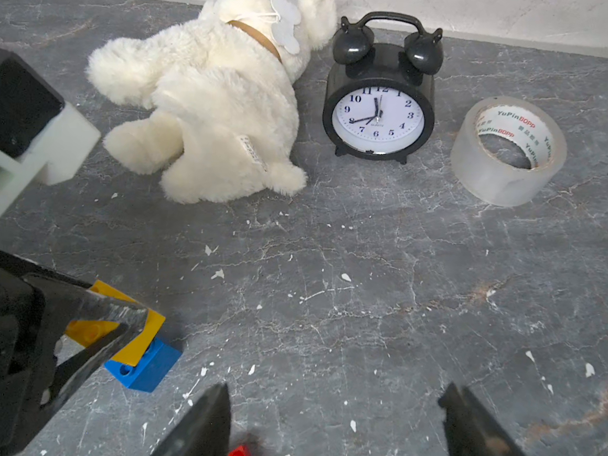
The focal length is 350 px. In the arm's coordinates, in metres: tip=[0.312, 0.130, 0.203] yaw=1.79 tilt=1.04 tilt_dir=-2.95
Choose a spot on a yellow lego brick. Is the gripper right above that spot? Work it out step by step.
Yellow lego brick: pixel (84, 331)
Spot straight below the gripper: (331, 428)
Error right in the image: about -0.136 m
Error up in the image: about 0.037 m
Image right, in the arm's axes = (cos(yaw), sin(yaw)) = (cos(1.79), sin(1.79)) = (-0.217, 0.976)
Image up, in the arm's axes = (-sin(yaw), cos(yaw)) = (-0.976, -0.217)
Move = error right * image right + error up * image up = -0.136 * (-0.217, 0.976) + 0.037 * (-0.976, -0.217) = (-0.007, -0.141) m
Goal = tip + move = (0.312, 0.130) + (-0.007, -0.141) = (0.305, -0.011) m
Length of the move = sqrt((-0.007)^2 + (-0.141)^2) = 0.141 m
Lined up (within 0.02 m)? 0.141 >= 0.02, so no
